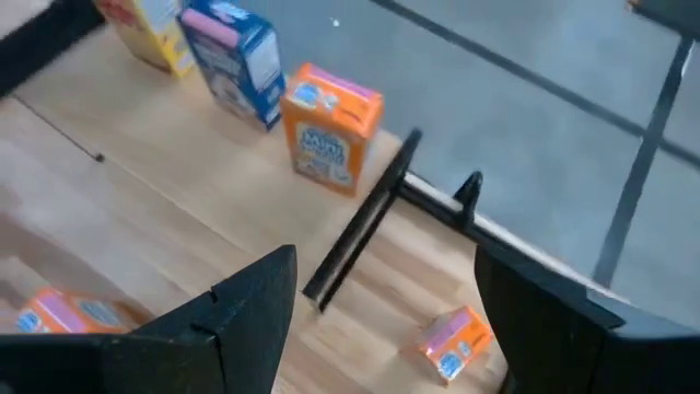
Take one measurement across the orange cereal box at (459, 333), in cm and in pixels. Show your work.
Physical size ~ 6.7 cm
Opposite edges: (429, 362), (479, 316)
Size in the image = sqrt((479 - 429)**2 + (362 - 316)**2) = 68 px
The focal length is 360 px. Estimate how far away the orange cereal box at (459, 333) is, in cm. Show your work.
Distance = focal length * physical size / size in the image = 360 * 6.7 / 68 = 35.5 cm
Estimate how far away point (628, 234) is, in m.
1.539
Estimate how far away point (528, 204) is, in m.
1.548
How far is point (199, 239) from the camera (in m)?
0.492
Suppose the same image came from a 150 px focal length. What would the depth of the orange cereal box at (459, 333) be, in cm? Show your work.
Distance = focal length * physical size / size in the image = 150 * 6.7 / 68 = 14.8 cm
